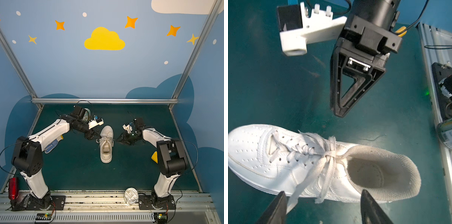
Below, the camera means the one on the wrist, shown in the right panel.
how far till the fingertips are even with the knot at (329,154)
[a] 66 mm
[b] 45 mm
[a] 66 mm
